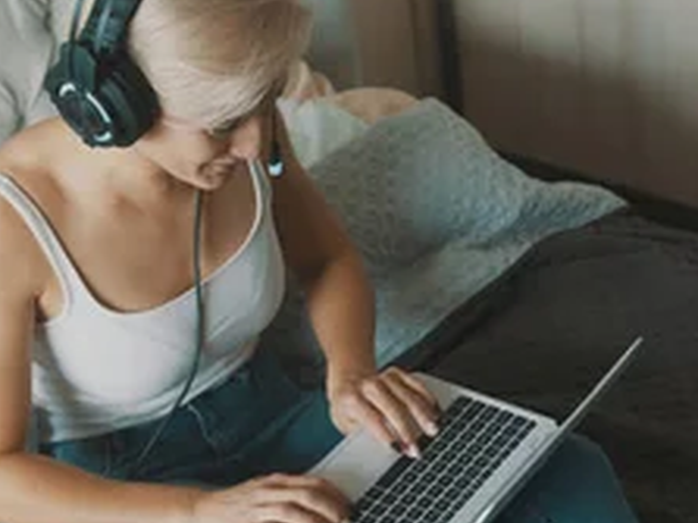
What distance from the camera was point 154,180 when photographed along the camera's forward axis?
4.67ft

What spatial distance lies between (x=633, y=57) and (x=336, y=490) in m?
1.52

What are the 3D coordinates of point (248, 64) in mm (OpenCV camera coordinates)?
(-80, -157, 1250)

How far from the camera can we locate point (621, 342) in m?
1.82

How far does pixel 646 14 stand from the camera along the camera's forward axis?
2.58m

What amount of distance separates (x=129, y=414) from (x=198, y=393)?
74 mm

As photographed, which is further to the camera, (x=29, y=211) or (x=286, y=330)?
(x=286, y=330)

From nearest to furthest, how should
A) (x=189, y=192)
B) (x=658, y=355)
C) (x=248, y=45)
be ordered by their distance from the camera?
(x=248, y=45) → (x=189, y=192) → (x=658, y=355)

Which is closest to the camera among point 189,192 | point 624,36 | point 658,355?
point 189,192

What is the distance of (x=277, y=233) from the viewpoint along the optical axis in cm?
165

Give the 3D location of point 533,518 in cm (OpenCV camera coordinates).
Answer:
(17, 23, 138)

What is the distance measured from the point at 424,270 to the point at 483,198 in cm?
12

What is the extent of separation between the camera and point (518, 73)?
2850 millimetres

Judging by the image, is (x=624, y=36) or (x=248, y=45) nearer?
(x=248, y=45)

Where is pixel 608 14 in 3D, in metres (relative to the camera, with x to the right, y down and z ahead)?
(0.44, -0.42, 2.64)

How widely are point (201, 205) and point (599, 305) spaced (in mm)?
612

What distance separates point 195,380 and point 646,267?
68 centimetres

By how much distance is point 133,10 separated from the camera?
1.24 metres

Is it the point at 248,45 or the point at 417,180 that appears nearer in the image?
the point at 248,45

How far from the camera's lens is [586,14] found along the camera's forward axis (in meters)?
2.68

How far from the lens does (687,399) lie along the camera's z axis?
1.72m

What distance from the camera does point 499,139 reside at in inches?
116

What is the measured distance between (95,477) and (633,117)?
158cm
